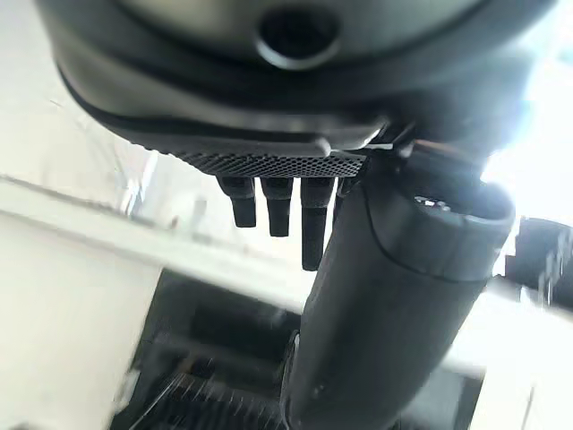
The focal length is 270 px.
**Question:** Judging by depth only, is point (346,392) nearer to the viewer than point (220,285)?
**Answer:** Yes.

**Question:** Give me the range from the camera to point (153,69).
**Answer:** About 4 centimeters.

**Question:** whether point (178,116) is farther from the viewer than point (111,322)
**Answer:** No.

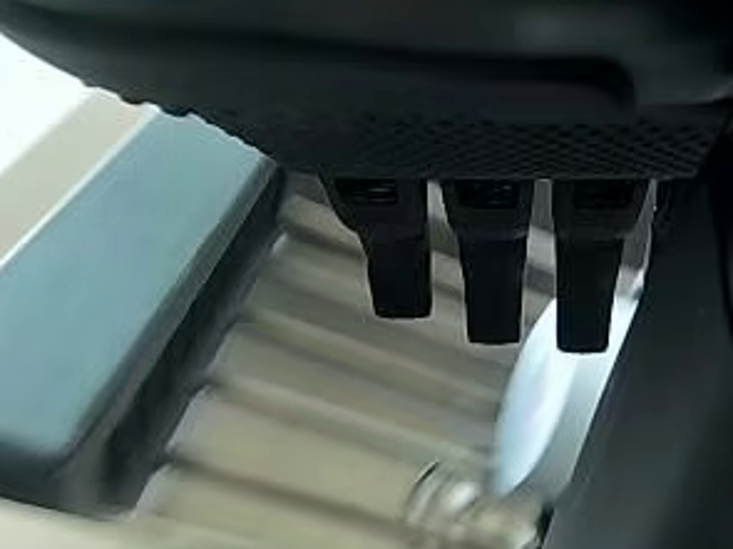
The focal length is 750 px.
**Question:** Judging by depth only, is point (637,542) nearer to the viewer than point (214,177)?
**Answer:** Yes.

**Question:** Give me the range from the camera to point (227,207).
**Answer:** About 23 centimeters.

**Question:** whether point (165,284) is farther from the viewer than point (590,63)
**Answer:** Yes.

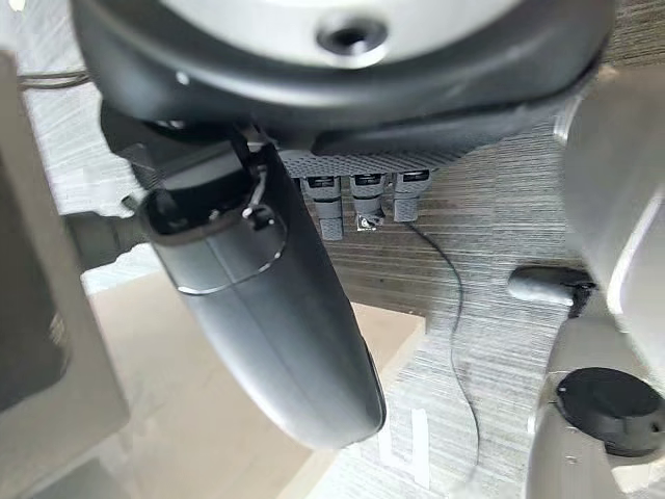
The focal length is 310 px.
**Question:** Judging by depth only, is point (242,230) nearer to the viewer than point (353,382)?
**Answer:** Yes.

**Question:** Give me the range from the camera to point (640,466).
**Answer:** About 27 centimeters.

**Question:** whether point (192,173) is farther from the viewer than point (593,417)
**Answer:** No.

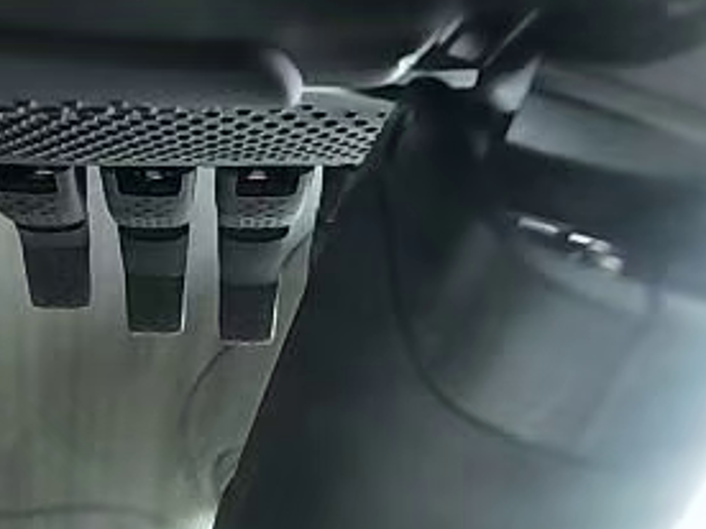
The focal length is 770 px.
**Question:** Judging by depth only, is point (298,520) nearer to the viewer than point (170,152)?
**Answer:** Yes.

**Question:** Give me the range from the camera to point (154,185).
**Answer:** About 15 centimeters.

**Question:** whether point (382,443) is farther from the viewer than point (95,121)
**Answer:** No.

